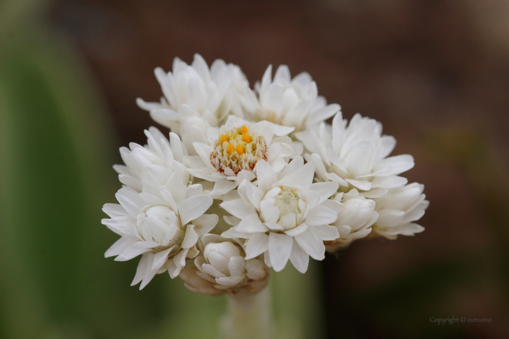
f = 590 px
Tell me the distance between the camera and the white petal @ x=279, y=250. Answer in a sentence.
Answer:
The depth of the white petal @ x=279, y=250 is 4.8 centimeters.
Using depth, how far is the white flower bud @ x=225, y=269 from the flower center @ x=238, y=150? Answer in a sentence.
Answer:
The distance of the white flower bud @ x=225, y=269 from the flower center @ x=238, y=150 is about 1.0 centimeters.
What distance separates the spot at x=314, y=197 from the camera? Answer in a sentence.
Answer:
Along the camera's viewing axis, the spot at x=314, y=197 is 4.9 centimeters out.
